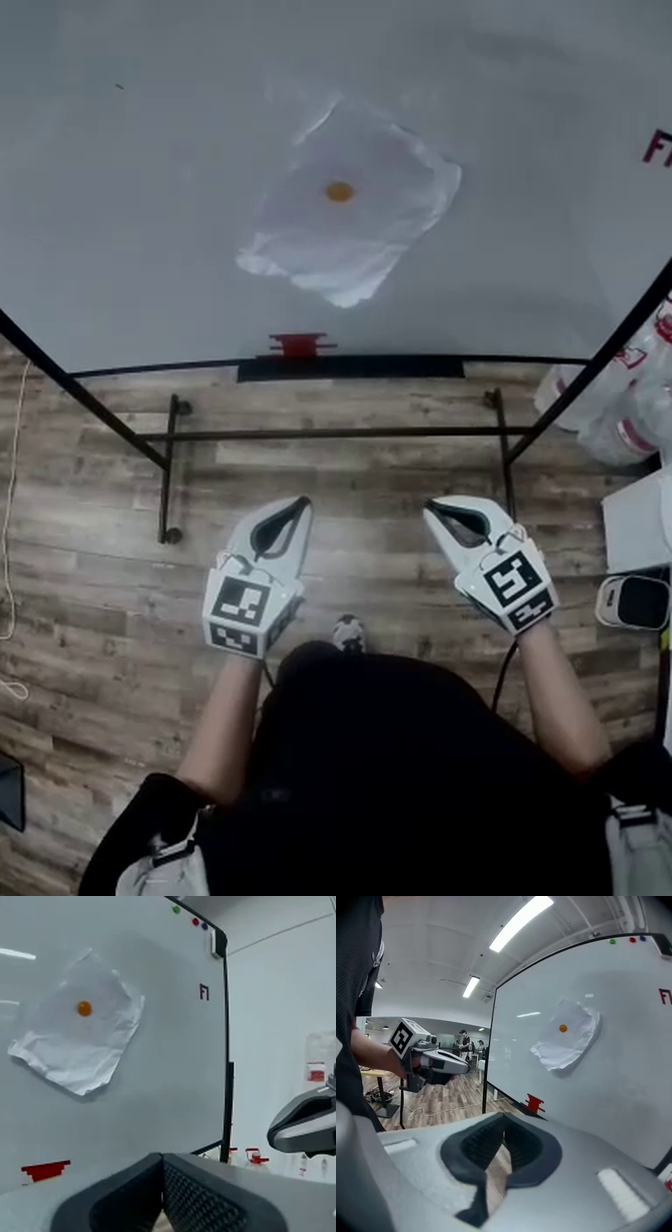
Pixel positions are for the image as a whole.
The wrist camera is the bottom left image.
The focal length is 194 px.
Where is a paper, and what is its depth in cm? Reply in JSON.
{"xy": [76, 1043], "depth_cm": 39.7}
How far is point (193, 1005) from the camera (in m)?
0.63
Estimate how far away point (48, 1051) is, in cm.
35.6
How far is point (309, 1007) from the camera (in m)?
1.08
